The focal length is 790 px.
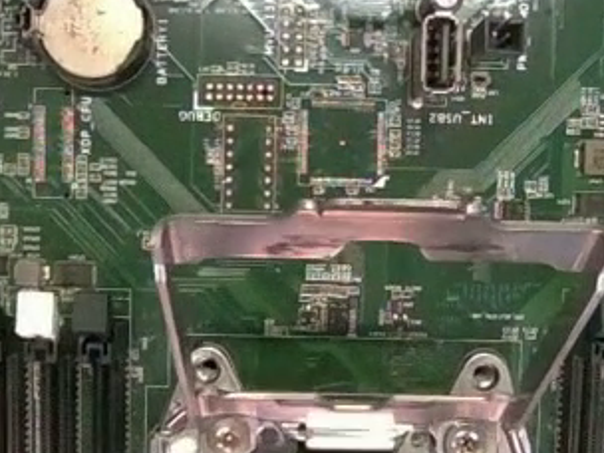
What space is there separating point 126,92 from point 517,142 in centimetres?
7.8

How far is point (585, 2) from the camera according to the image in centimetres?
15.9

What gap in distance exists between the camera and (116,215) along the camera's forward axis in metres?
0.157

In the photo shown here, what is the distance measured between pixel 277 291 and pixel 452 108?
5.0 cm

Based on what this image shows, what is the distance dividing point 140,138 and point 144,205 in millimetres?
13

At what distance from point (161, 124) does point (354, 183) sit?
0.040m

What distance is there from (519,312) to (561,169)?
1.18 inches

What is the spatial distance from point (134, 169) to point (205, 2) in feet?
0.117

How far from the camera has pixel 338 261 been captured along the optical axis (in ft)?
0.525

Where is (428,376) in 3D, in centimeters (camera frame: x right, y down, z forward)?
(2.6, 3.1, 15.8)

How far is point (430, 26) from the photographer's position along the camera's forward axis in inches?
5.87

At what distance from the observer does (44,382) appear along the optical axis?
154 millimetres

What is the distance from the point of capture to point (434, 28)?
15.0 centimetres

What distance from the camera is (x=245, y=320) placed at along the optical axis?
15.8 centimetres

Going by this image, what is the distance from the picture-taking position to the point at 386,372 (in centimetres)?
15.8

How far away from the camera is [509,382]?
159mm

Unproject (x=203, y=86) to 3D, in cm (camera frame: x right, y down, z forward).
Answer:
(-1.9, -2.7, 15.8)

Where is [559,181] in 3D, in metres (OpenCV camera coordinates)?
(0.052, -0.009, 0.159)
